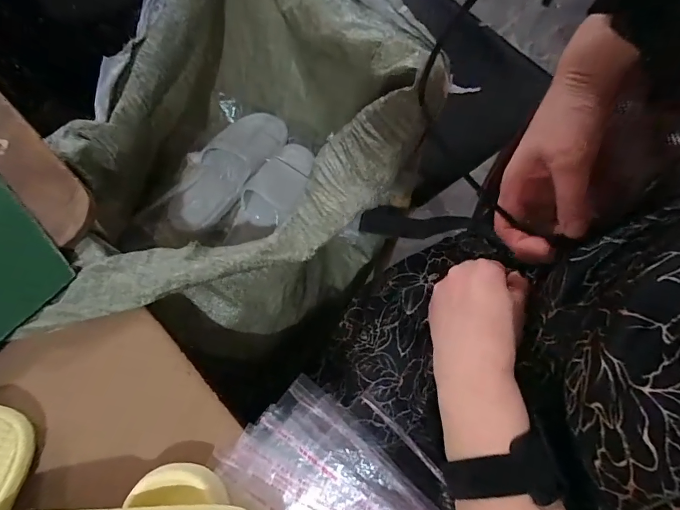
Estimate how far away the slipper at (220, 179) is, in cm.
70.3
